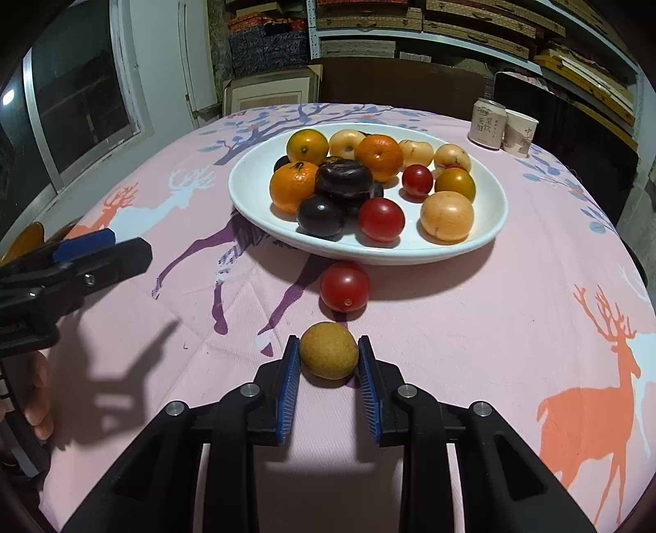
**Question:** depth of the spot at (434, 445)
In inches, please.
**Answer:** 2.1 inches

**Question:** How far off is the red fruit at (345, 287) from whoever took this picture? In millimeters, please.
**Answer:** 134 millimeters

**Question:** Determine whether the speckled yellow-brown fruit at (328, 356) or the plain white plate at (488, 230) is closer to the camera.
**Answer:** the speckled yellow-brown fruit

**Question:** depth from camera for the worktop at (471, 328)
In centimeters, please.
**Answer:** 13.6 centimeters

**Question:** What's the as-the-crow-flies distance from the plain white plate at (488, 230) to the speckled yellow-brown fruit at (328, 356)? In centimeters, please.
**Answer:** 13.5 centimeters

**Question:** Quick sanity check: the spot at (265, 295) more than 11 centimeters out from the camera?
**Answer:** yes

